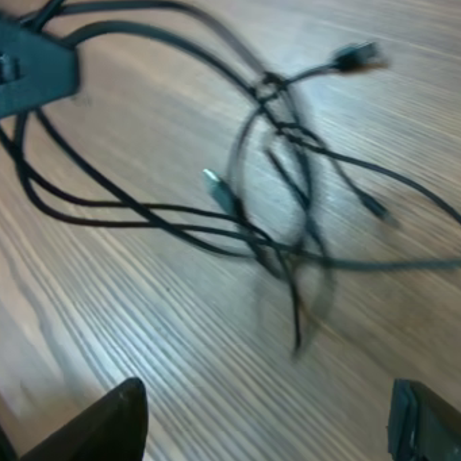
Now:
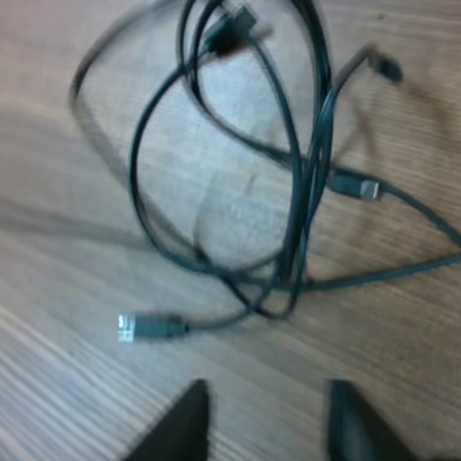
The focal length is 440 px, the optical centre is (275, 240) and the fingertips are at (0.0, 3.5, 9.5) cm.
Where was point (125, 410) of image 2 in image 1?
[202, 342]
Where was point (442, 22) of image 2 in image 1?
out of view
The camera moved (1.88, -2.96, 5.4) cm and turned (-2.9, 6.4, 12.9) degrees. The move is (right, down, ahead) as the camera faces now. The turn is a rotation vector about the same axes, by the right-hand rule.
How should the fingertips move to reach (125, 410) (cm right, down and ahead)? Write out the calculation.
Same point in image 1: (202, 342)
Lens distortion: small
With the camera's turn undone = (202, 342) rotated by (2.9, -6.4, -12.9) degrees = (175, 340)
Shift in y = 340 - 410 = -70 px
Pixels from centre = 340 - 240 = 100 px
Depth = (focal length × move down - pixels from centre × move ahead) / shift = (440 × (-2.96) - 100 × 5.4) / (-70) = (-1302.4 - 540) / (-70) = -1842.4 / (-70) = 26.3 cm
Right of the camera = (x - centre x) × depth / focal length = (125 - 275) × 26.3 / 440 = -9.0 cm
Down from the camera = (y - centre y) × depth / focal length = (410 - 240) × 26.3 / 440 = 10.2 cm
From the fingertips = (right, down, depth) - fingertips = (-9.0, 10.2, 26.3) - (0.0, 3.5, 9.5) = (-9.0, 6.7, 16.8) cm
Between the fingers? no
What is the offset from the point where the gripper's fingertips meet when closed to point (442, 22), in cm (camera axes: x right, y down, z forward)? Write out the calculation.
Same point in image 1: out of view, so can't triangulate
Depth by eye ≈ 20.6 cm
Right of the camera = (x - centre x) × depth / focal length = (442 - 275) × 20.6 / 440 = 7.8 cm
Down from the camera = (y - centre y) × depth / focal length = (22 - 240) × 20.6 / 440 = -10.2 cm
From the fingertips = (right, down, depth) - fingertips = (7.8, -10.2, 20.6) - (0.0, 3.5, 9.5) = (7.8, -13.7, 11.1) cm
Between the fingers? no
